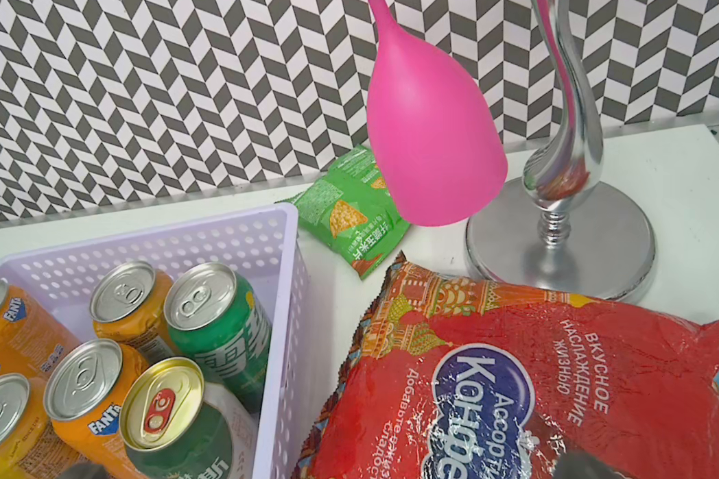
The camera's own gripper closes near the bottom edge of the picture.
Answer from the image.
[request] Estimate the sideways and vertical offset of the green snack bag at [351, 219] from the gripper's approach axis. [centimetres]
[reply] You'd move 4.4 cm to the right and 12.0 cm down.
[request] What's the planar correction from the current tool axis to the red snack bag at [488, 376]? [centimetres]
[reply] The in-plane displacement from the gripper axis to the red snack bag at [488, 376] amounts to 11.7 cm to the right and 13.2 cm down.
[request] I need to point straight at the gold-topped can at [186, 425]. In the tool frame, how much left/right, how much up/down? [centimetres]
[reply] In the end effector's frame, pointing the fingers straight at the gold-topped can at [186, 425] calls for a shift of 6.8 cm to the left and 13.0 cm down.
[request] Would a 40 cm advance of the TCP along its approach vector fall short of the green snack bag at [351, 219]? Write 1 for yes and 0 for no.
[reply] 0
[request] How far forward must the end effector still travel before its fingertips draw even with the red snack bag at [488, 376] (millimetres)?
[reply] About 160 mm, forward only.
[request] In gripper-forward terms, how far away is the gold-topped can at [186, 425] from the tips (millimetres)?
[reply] 120 mm in the pointing direction.
